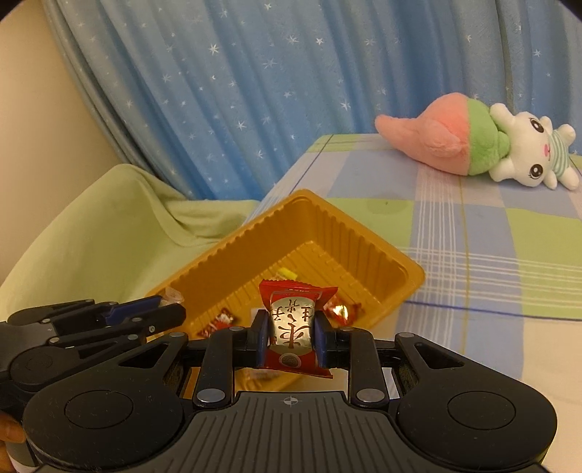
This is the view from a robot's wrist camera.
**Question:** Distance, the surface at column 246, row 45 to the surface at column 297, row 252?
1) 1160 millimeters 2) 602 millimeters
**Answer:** 2) 602 millimeters

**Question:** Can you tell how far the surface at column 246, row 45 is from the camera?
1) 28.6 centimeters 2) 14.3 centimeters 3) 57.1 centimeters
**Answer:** 3) 57.1 centimeters

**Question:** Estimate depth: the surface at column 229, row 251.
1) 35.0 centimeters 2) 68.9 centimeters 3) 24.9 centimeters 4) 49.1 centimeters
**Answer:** 1) 35.0 centimeters

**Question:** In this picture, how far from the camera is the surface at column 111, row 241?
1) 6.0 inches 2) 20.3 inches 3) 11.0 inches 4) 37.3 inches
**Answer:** 4) 37.3 inches

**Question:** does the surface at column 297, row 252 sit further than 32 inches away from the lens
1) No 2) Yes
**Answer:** 1) No

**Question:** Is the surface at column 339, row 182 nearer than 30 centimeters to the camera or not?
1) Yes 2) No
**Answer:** 2) No

